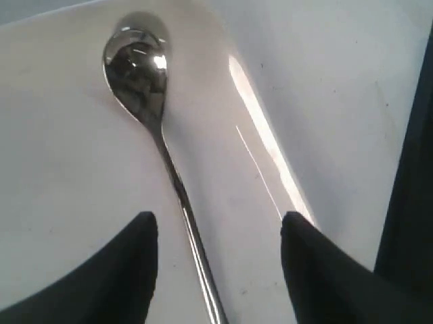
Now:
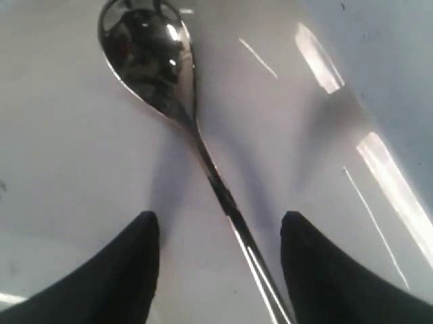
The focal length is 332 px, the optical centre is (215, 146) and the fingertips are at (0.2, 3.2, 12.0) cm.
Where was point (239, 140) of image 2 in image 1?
[191, 145]
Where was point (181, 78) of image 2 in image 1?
[158, 95]
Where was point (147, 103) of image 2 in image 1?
[128, 109]
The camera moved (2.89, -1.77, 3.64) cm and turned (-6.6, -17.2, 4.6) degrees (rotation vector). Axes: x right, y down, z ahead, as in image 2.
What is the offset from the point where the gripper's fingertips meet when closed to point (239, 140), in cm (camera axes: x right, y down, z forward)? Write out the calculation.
In image 1: (191, 145)
Lens distortion: small
Without the rotation = (191, 145) rotated by (6.6, 17.2, -4.6) degrees = (291, 104)
Parallax in x = 291 − 239 = 52 px
Pixels from centre = 291 − 215 = 76 px
Depth = (focal length × move right − pixels from centre × move ahead) ÷ parallax = (332 × 2.89 − 76 × 3.64) ÷ 52 = (959.48 − 276.64) ÷ 52 = 682.84 ÷ 52 = 13.1 cm
Right of the camera = (x − centre x) × depth ÷ focal length = (239 − 215) × 13.1 ÷ 332 = 0.9 cm
Down from the camera = (y − centre y) × depth ÷ focal length = (140 − 146) × 13.1 ÷ 332 = -0.2 cm
From the fingertips = (right, down, depth) − fingertips = (0.9, -0.2, 13.1) − (0.2, 3.2, 12.0) = (0.7, -3.4, 1.1) cm
Between the fingers? no
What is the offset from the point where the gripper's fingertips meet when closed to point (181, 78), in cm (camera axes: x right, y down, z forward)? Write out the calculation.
In image 1: (158, 95)
Lens distortion: small
Without the rotation = (158, 95) rotated by (6.6, 17.2, -4.6) degrees = (253, 56)
Parallax in x = 253 − 181 = 72 px
Pixels from centre = 253 − 215 = 38 px
Depth = (focal length × move right − pixels from centre × move ahead) ÷ parallax = (332 × 2.89 − 38 × 3.64) ÷ 72 = (959.48 − 138.32) ÷ 72 = 821.16 ÷ 72 = 11.4 cm
Right of the camera = (x − centre x) × depth ÷ focal length = (181 − 215) × 11.4 ÷ 332 = -1.2 cm
Down from the camera = (y − centre y) × depth ÷ focal length = (78 − 146) × 11.4 ÷ 332 = -2.3 cm
From the fingertips = (right, down, depth) − fingertips = (-1.2, -2.3, 11.4) − (0.2, 3.2, 12.0) = (-1.4, -5.5, -0.6) cm
Between the fingers? no
